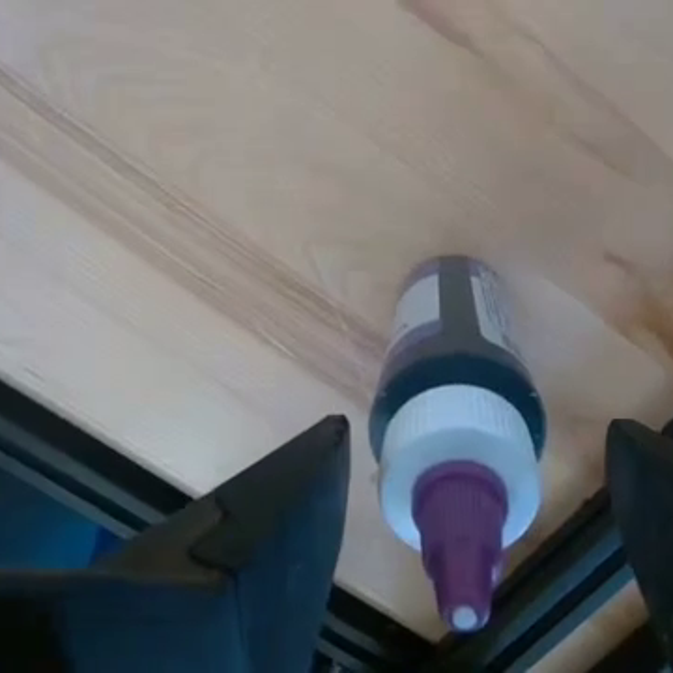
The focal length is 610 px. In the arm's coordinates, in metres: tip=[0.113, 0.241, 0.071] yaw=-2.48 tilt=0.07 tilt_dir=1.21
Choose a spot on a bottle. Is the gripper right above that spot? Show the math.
Bottle: at (458, 412)
Going straight down, the gripper lands at: (479, 438)
Gap right in the picture ≈ -0.004 m
Gap up in the picture ≈ 0.014 m
Picture right, in the arm's axes = (cos(yaw), sin(yaw)) = (cos(-2.48), sin(-2.48)) = (-0.789, -0.614)
Picture up, in the arm's axes = (-sin(yaw), cos(yaw)) = (0.614, -0.789)
Move = gap right × picture right + gap up × picture up = -0.004 × (-0.789, -0.614) + 0.014 × (0.614, -0.789) = (0.012, -0.009) m
New position = tip + move = (0.113, 0.241) + (0.012, -0.009) = (0.125, 0.232) m
Length of the move = √(0.012² + (-0.009)²) = 0.015 m
Lined up (within 0.02 m)? 0.015 < 0.02, so yes
